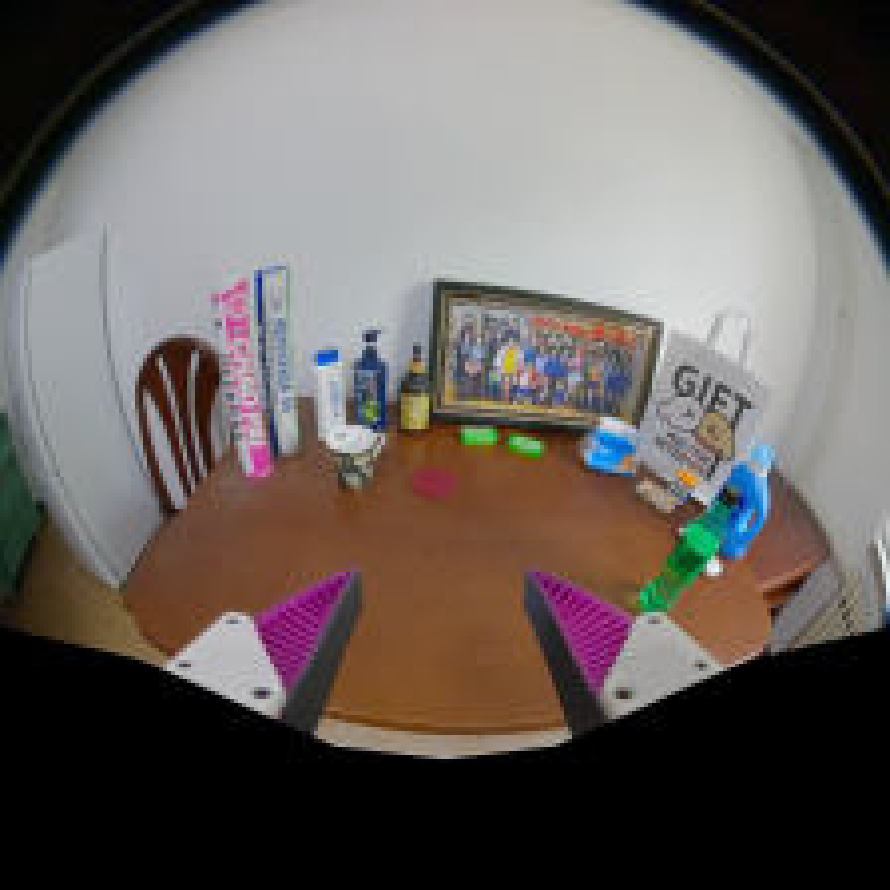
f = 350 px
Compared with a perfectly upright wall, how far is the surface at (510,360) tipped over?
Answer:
12°
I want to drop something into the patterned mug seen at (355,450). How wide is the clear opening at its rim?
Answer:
3.2 inches
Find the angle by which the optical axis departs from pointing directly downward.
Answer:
57°
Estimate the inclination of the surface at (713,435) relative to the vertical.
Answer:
3°
